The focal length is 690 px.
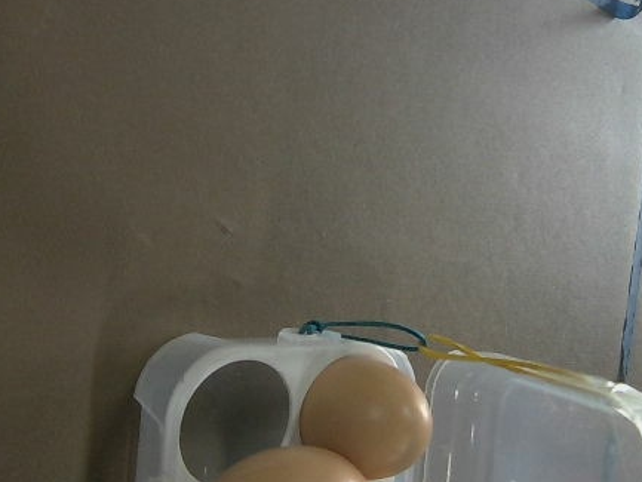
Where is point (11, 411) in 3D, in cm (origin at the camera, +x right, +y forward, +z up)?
(-9.6, 21.7, -5.3)

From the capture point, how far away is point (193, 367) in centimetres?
22.1

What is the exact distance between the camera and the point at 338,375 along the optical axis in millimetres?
246

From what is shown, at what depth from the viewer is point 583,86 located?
0.39 meters

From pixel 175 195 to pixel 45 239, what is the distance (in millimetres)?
46

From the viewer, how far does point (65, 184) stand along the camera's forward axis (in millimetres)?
222

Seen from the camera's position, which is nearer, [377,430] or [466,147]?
[377,430]

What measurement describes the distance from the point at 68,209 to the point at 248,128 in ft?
0.24

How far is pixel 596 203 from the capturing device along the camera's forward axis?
0.40m

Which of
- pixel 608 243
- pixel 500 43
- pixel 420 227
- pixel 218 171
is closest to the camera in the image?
pixel 218 171

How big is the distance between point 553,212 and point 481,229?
0.198 feet

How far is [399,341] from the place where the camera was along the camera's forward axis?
0.31 metres

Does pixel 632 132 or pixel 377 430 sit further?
pixel 632 132

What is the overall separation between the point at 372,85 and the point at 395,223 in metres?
0.06

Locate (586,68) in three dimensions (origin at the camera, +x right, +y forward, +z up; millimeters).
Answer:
(150, 386, 98)

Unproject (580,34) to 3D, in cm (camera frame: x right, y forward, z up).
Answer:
(14.5, 38.1, 11.5)

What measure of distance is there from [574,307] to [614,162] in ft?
0.30

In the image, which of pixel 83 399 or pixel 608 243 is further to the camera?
pixel 608 243

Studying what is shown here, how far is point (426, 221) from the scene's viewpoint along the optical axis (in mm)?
319

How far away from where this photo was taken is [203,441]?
0.25 meters

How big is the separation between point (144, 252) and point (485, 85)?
0.624 ft

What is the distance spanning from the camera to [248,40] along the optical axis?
25.8 cm

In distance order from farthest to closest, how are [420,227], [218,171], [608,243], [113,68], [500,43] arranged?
[608,243] > [500,43] > [420,227] > [218,171] > [113,68]
